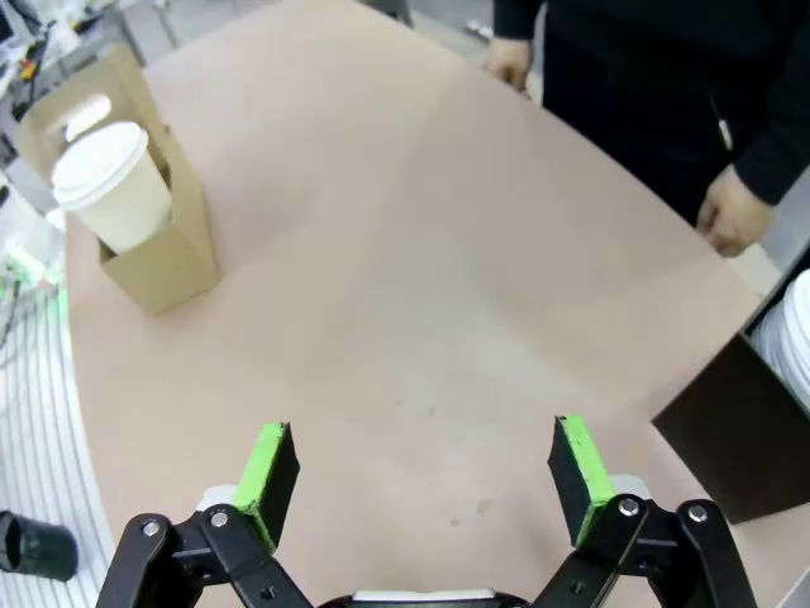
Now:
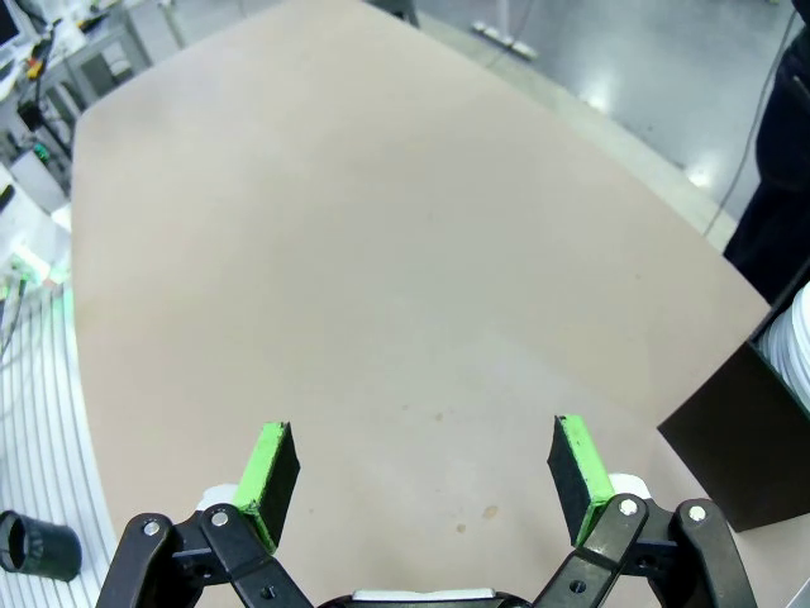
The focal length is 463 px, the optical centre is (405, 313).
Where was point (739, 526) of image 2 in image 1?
[736, 518]
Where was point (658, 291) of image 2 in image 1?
[652, 287]
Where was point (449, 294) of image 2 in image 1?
[444, 291]
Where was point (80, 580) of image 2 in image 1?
[77, 580]
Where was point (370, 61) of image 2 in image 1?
[363, 60]
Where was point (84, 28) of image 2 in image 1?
[78, 29]
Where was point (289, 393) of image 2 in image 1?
[284, 390]
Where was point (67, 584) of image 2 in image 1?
[64, 584]
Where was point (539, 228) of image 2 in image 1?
[533, 225]
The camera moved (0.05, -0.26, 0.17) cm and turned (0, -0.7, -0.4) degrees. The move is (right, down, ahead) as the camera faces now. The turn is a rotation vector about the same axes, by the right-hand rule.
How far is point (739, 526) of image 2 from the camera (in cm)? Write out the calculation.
Same point in image 1: (736, 518)
Lens distortion: too large to triangulate
Depth: about 24.6 cm
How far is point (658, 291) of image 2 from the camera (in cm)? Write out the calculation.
Same point in image 1: (652, 287)
Lens distortion: too large to triangulate
Depth: about 36.0 cm
